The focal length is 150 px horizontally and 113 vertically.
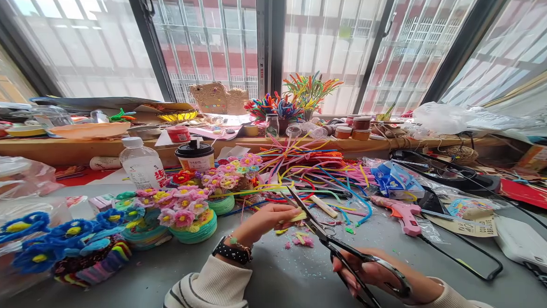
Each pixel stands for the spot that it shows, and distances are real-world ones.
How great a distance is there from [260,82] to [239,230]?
3.719 ft

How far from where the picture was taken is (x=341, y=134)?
2.011 feet

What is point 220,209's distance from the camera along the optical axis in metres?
0.337

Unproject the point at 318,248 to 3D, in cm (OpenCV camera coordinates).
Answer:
(8.6, 23.8, 28.1)

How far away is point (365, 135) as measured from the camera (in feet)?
1.929

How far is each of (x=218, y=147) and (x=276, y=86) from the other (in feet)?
2.506

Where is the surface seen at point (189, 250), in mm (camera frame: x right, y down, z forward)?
(-153, 236, 278)

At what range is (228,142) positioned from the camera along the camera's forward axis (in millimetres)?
554

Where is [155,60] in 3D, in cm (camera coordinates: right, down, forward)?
(-70.0, -74.5, 90.0)

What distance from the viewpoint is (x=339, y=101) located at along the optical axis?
3.724ft

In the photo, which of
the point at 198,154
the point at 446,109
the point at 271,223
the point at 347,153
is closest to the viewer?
the point at 271,223

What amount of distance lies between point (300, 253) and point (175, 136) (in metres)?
0.515

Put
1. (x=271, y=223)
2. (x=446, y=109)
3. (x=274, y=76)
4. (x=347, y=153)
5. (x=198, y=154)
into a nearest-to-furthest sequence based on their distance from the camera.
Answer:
1. (x=271, y=223)
2. (x=198, y=154)
3. (x=347, y=153)
4. (x=446, y=109)
5. (x=274, y=76)

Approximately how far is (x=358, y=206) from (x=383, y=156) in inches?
15.25

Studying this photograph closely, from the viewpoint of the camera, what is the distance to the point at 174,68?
3.193ft

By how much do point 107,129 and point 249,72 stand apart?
88.2cm

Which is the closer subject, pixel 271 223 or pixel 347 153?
pixel 271 223

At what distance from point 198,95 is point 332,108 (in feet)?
3.248

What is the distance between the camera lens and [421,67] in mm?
1080

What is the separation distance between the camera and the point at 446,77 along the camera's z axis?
1060 mm

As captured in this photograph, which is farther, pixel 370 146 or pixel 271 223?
pixel 370 146

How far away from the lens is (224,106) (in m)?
1.075

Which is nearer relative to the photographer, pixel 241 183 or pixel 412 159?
pixel 241 183
